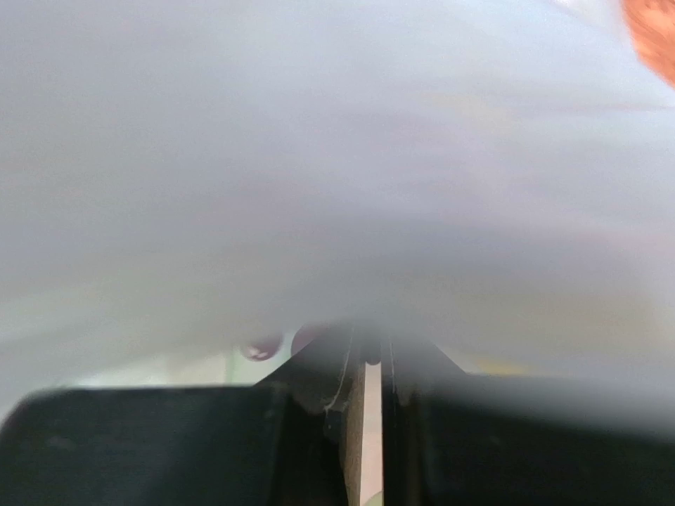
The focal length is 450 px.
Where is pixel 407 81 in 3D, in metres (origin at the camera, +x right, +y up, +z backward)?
(0.044, 0.106, -0.277)

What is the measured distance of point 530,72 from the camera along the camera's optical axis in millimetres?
289

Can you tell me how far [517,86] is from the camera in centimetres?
28.7

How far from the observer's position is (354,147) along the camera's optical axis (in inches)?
10.54

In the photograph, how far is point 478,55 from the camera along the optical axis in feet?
0.933

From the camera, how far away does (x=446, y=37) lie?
0.922ft

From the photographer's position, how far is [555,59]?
0.292 m

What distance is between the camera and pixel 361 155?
0.877ft

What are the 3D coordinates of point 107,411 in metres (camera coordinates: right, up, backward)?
(-0.018, -0.012, -0.037)

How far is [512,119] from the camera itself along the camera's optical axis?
0.935 feet

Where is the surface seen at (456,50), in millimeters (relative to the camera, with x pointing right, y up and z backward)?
(76, 129, -282)

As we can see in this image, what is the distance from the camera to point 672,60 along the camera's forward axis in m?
0.309
